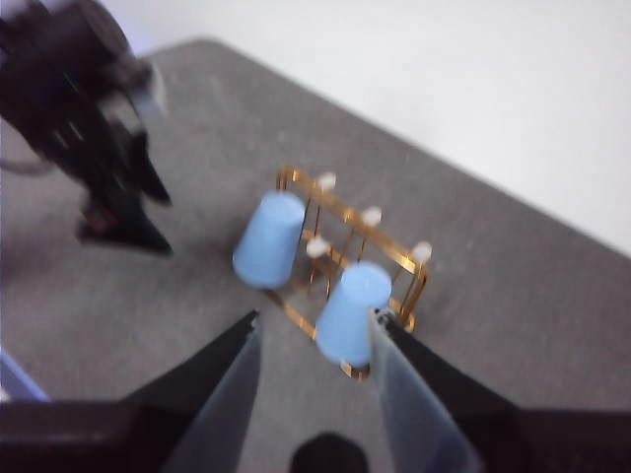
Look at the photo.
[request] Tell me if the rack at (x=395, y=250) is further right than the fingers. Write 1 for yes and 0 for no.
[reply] 1
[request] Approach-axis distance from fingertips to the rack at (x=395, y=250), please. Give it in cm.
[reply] Around 34.2cm forward.
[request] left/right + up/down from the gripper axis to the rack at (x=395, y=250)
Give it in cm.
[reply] You'd move 7.9cm right and 12.0cm down.
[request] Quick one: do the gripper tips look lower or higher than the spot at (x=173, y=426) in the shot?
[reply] The gripper tips are higher in the shot.
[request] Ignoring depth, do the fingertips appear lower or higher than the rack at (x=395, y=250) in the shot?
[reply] The fingertips are lower in the shot.
